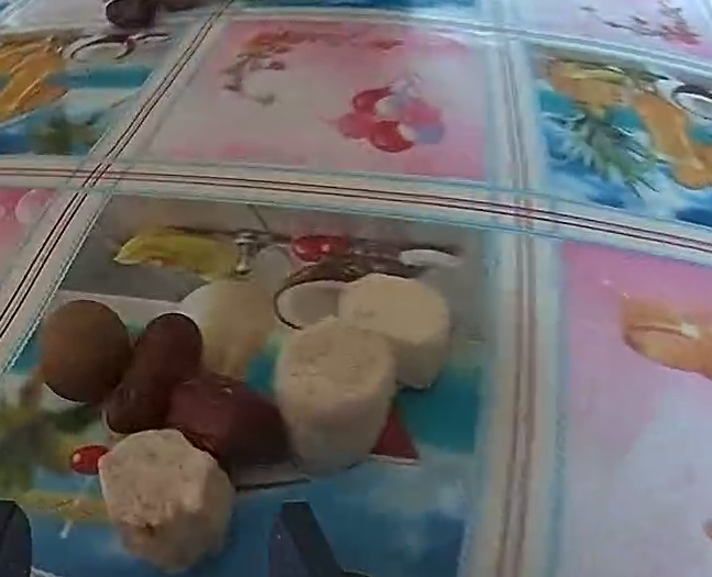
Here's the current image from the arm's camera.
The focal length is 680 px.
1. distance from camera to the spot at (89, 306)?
15.0 cm
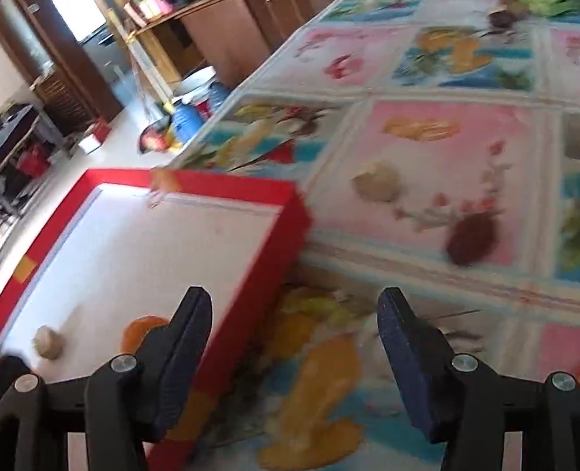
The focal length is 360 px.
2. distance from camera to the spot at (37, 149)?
304.1 cm
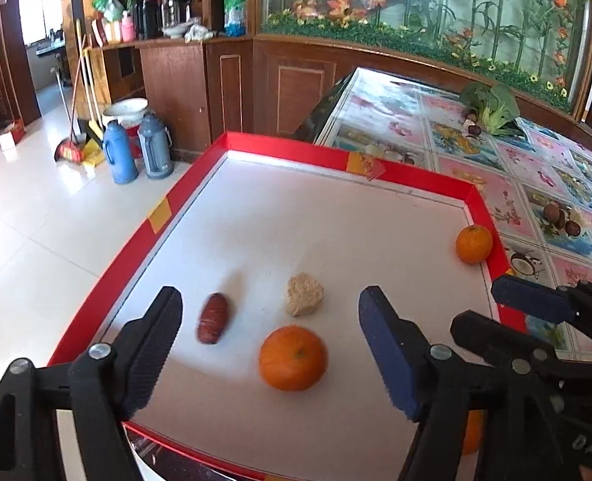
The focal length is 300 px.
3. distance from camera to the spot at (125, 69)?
145.9 cm
